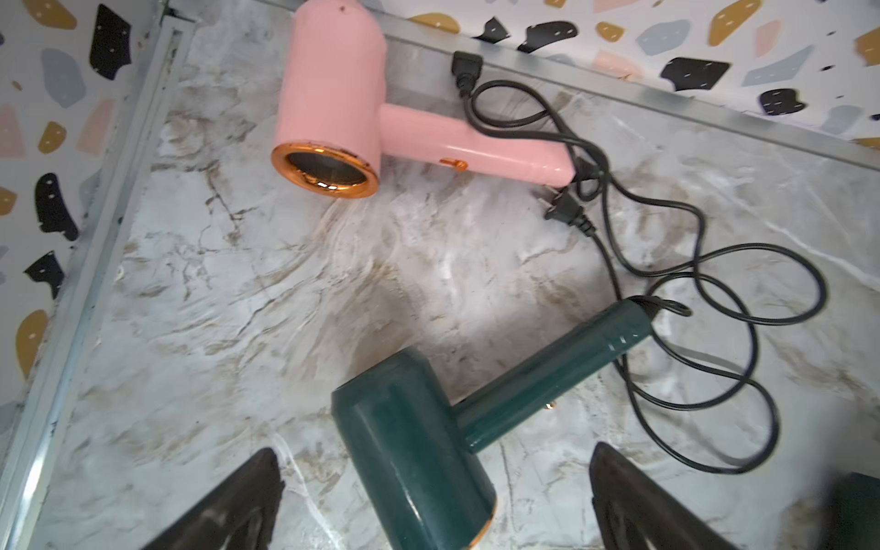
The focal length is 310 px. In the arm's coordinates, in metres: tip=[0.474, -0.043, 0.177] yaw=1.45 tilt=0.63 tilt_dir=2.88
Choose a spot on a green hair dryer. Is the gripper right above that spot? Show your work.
Green hair dryer: pixel (409, 452)
Where the gripper would land: (418, 399)
Error right in the picture ≈ -0.005 m
Error up in the picture ≈ -0.028 m
Picture right, in the arm's axes = (cos(yaw), sin(yaw)) = (cos(1.45), sin(1.45)) = (0.121, 0.993)
Picture up, in the arm's axes = (-sin(yaw), cos(yaw)) = (-0.993, 0.121)
Move = error right × picture right + error up × picture up = -0.005 × (0.121, 0.993) + (-0.028) × (-0.993, 0.121) = (0.027, -0.008) m
Target = tip + move = (0.474, -0.043) + (0.027, -0.008) = (0.501, -0.051) m
Distance to move = √(0.027² + (-0.008)²) = 0.028 m
Lined up (within 0.02 m)? 0.028 ≥ 0.02, so no
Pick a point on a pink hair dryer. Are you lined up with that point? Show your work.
Pink hair dryer: pixel (333, 96)
Where the gripper would land: (418, 399)
Error right in the picture ≈ -0.057 m
Error up in the picture ≈ 0.181 m
Picture right, in the arm's axes = (cos(yaw), sin(yaw)) = (cos(1.45), sin(1.45)) = (0.121, 0.993)
Picture up, in the arm's axes = (-sin(yaw), cos(yaw)) = (-0.993, 0.121)
Move = error right × picture right + error up × picture up = -0.057 × (0.121, 0.993) + 0.181 × (-0.993, 0.121) = (-0.187, -0.035) m
Target = tip + move = (0.474, -0.043) + (-0.187, -0.035) = (0.287, -0.078) m
Distance to move = √((-0.187)² + (-0.035)²) = 0.190 m
Lined up (within 0.02 m)? 0.190 ≥ 0.02, so no
